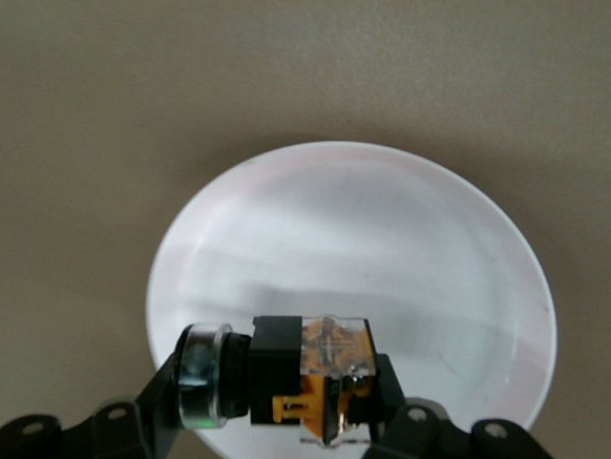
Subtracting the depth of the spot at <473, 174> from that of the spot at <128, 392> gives 7 centimetres.
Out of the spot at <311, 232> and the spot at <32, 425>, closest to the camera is the spot at <32, 425>.
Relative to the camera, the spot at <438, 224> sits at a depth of 18 centimetres.
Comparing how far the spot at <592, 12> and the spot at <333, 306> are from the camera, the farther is the spot at <333, 306>.
